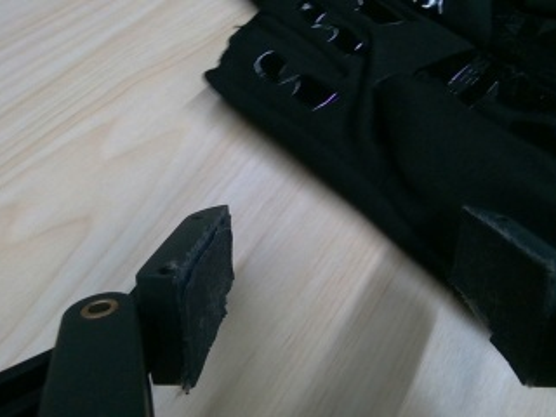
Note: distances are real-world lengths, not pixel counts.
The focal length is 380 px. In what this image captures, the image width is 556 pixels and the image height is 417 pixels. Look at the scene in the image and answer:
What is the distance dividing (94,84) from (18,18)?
5.1 cm

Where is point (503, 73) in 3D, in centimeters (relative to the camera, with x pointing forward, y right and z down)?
(15.0, 9.5, -5.7)

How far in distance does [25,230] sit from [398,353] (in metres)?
0.120

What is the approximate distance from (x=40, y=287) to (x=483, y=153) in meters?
0.135

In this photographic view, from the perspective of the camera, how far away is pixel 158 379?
0.070 meters

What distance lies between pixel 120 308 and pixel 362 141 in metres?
0.083

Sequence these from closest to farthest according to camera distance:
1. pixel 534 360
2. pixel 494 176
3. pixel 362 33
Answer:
pixel 534 360, pixel 494 176, pixel 362 33

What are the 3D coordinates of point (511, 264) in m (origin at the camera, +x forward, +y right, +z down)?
(0.073, 0.048, 0.012)

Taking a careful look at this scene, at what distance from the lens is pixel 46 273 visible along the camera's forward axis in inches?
4.58

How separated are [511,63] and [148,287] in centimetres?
17.0

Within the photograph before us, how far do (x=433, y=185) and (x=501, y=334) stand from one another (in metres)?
0.043

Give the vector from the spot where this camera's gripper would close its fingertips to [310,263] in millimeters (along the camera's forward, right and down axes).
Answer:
(8, -10, 11)

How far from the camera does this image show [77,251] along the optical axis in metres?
0.120

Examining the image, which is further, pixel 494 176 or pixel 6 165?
pixel 6 165

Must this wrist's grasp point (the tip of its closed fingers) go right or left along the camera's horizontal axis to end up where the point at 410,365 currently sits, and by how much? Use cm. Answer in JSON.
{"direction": "right", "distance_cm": 1.8}

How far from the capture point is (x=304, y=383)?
104 millimetres

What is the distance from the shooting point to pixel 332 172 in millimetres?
116

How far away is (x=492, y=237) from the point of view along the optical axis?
80 mm

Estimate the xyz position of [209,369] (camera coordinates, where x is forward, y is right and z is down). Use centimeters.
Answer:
(10.5, -1.9, 4.4)

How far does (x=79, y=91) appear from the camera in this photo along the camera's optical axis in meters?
0.147

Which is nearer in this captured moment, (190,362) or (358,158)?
(190,362)

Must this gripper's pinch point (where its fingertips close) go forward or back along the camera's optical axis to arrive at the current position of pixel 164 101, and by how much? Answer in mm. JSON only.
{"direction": "forward", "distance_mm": 35}

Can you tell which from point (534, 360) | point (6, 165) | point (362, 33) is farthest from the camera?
point (362, 33)

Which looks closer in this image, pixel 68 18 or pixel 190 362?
pixel 190 362

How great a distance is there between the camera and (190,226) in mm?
85

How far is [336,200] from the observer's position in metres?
0.120

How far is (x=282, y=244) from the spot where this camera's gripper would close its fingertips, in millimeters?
22
